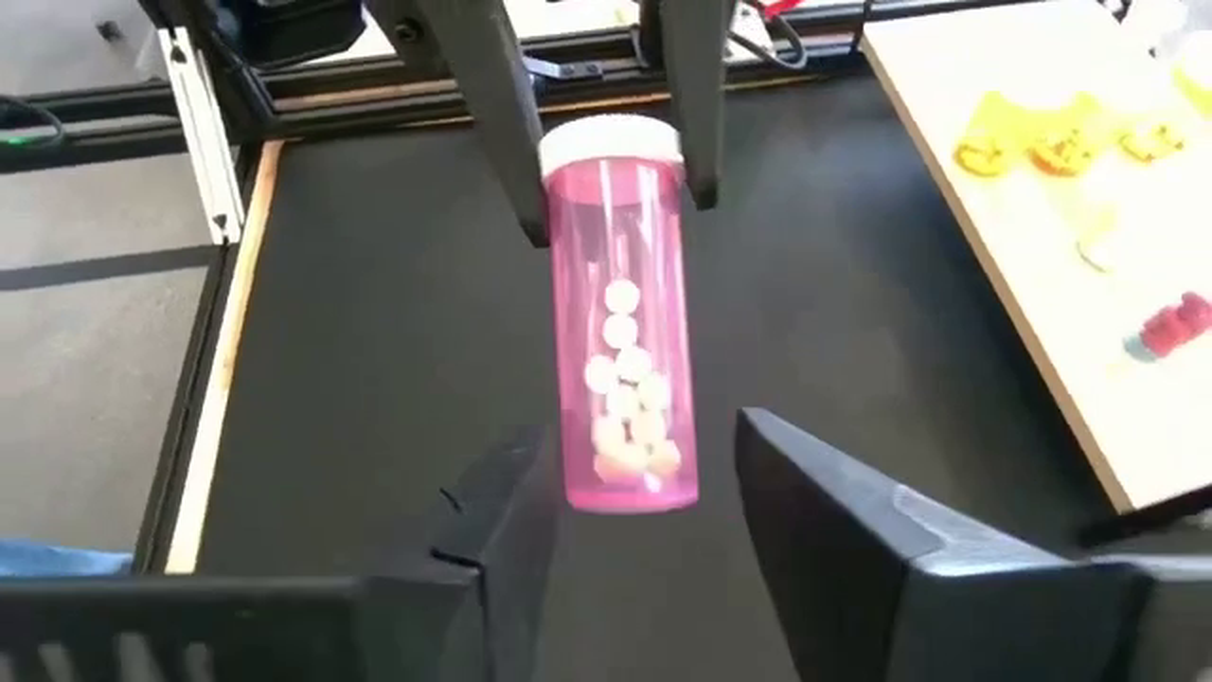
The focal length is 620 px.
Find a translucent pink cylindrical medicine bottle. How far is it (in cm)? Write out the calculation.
Position in the image: (612, 158)
Endpoints: (608, 115), (629, 513)
Size in pixels = √((629 - 608)² + (513 - 115)²) = 399 px
True size ≈ 6.4 cm
Distance = focal length · true size / size in pixels = 620 · 6.4 / 399 = 9.9 cm
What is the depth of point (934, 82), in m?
0.460
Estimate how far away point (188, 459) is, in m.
0.376
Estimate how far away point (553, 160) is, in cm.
10.2
